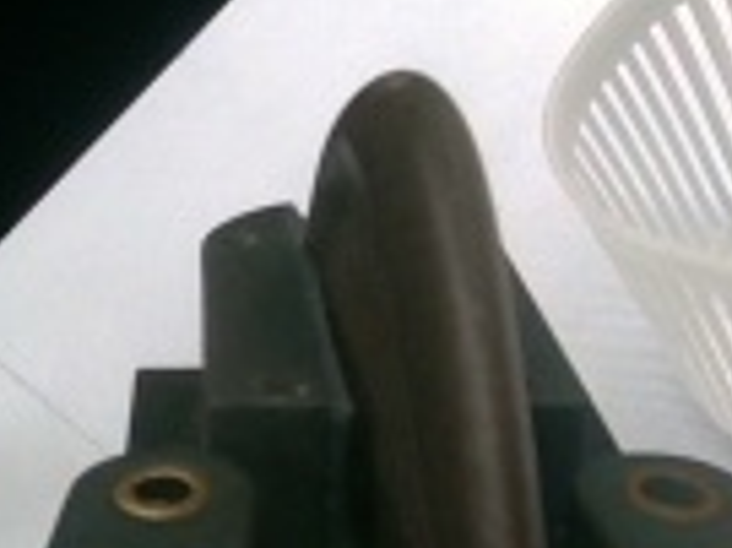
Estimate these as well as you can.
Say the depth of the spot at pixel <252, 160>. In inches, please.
approx. 19.7 in
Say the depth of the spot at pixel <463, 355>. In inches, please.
approx. 3.0 in
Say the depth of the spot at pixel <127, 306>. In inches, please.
approx. 18.6 in
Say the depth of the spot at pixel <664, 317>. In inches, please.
approx. 10.7 in
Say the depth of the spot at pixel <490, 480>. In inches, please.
approx. 2.9 in
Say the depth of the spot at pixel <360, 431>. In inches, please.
approx. 3.4 in
